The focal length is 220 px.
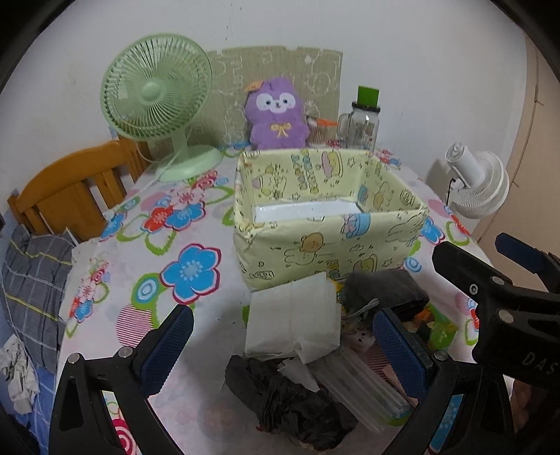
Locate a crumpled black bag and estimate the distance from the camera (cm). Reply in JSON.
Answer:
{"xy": [287, 399], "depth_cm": 12.2}

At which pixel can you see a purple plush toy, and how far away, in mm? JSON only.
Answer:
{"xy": [275, 116], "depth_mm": 415}

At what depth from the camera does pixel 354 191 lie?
325 mm

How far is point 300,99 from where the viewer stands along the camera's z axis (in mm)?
436

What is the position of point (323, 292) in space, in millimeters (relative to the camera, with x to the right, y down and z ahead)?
(35, 39, 174)

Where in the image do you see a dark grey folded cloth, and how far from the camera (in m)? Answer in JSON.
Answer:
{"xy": [385, 287], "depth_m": 0.169}

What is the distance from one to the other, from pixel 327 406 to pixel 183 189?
1.380 ft

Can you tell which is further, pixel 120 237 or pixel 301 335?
pixel 120 237

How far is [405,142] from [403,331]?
2.461 feet

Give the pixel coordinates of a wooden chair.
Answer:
(70,189)

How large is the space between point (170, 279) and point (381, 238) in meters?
0.249

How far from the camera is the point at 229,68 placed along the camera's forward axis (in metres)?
0.395

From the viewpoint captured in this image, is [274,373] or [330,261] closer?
[274,373]

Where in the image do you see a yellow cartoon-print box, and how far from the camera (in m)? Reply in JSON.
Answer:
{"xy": [329, 242], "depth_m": 0.179}

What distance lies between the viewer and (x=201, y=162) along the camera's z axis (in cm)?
43.7

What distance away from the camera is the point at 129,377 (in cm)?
4.9

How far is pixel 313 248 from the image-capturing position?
18.4 cm

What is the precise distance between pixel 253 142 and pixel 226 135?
0.139 metres

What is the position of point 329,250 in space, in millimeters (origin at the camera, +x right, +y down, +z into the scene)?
(42, 5, 190)

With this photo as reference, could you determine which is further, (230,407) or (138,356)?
(230,407)

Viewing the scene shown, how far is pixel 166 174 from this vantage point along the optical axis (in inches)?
16.35

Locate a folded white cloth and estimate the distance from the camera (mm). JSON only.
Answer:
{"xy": [292, 317], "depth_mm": 169}

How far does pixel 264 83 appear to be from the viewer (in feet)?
1.370
